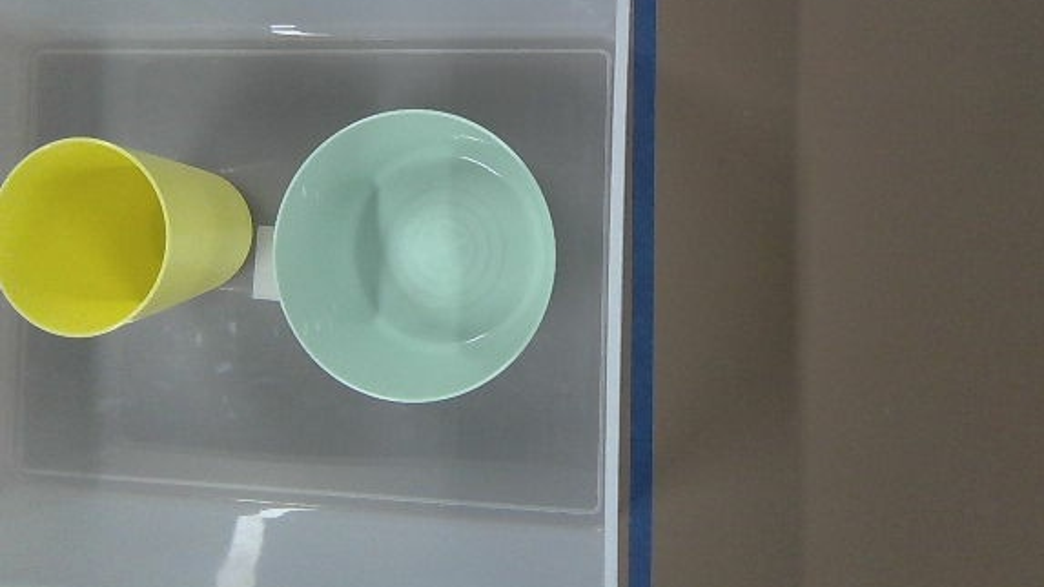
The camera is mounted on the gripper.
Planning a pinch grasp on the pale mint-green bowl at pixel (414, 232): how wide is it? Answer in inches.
4.7 inches
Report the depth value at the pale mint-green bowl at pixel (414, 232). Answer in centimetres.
38.6 centimetres
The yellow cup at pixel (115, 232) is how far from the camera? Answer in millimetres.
362 millimetres
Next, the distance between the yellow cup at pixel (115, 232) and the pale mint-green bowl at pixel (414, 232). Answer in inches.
4.9 inches
